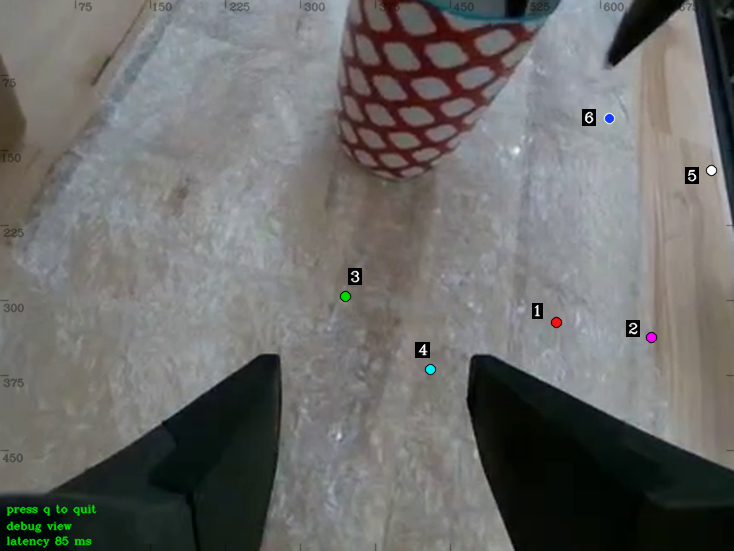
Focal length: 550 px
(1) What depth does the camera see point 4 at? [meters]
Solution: 0.241
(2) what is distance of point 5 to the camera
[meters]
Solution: 0.353
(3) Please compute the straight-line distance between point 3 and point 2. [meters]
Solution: 0.154
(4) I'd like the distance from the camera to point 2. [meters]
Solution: 0.279
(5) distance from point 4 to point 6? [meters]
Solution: 0.219
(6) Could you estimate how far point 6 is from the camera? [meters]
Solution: 0.355
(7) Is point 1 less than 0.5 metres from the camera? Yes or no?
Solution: yes
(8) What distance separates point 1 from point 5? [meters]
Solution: 0.172
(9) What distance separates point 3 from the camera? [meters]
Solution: 0.249
